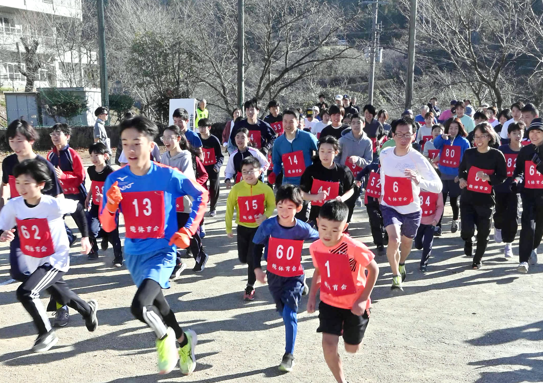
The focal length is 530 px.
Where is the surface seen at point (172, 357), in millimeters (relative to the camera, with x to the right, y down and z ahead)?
(-694, 1163, 3697)

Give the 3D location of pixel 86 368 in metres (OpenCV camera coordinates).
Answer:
(-1.48, 1.41, 4.21)

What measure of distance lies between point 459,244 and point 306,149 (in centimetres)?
294

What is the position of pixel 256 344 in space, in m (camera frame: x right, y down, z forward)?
(-0.14, 1.36, 4.67)

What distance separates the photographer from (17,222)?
4610mm

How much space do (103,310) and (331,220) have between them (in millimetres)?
3065

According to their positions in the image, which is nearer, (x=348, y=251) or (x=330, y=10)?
(x=348, y=251)

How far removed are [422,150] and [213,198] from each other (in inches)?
172

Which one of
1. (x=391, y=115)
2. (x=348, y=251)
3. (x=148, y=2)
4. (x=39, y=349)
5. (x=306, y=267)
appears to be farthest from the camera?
(x=148, y=2)

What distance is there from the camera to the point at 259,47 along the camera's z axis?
2279 centimetres

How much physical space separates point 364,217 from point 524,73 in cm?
2172

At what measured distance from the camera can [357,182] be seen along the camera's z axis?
660 cm

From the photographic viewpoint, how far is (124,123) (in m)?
3.91

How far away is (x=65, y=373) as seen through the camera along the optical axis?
4.13 metres

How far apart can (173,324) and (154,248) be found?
593 millimetres

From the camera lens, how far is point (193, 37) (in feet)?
77.3

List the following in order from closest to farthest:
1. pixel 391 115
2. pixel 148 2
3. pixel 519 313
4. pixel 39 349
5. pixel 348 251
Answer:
pixel 348 251
pixel 39 349
pixel 519 313
pixel 391 115
pixel 148 2

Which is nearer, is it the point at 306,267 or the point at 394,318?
the point at 394,318

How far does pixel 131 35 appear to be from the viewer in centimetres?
2828

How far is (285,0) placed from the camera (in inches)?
836

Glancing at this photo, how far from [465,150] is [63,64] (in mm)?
29109

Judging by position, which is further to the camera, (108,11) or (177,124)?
(108,11)

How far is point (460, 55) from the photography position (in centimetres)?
1832
